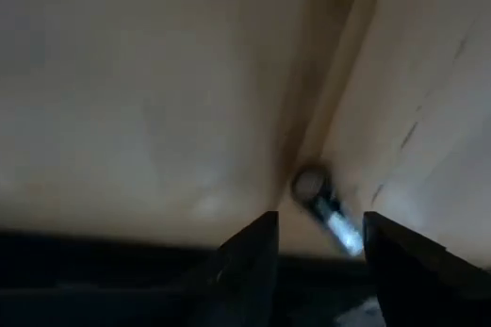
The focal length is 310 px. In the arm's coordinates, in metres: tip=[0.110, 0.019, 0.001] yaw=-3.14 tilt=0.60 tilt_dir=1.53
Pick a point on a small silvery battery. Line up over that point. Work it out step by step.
Small silvery battery: pixel (326, 204)
Spot straight below the gripper: (318, 204)
Offset right in the image ≈ 0.003 m
Offset up in the image ≈ -0.001 m
Image right, in the arm's axes = (cos(yaw), sin(yaw)) = (cos(-3.14), sin(-3.14)) = (-1.000, -0.002)
Image up, in the arm's axes = (-sin(yaw), cos(yaw)) = (0.002, -1.000)
Move = offset right × image right + offset up × image up = 0.003 × (-1.000, -0.002) + (-0.001) × (0.002, -1.000) = (-0.003, 0.001) m
New position = tip + move = (0.110, 0.019) + (-0.003, 0.001) = (0.107, 0.020) m
Distance to move = √((-0.003)² + 0.001²) = 0.003 m
Already lined up (within 0.02 m)? 0.003 < 0.02, so yes
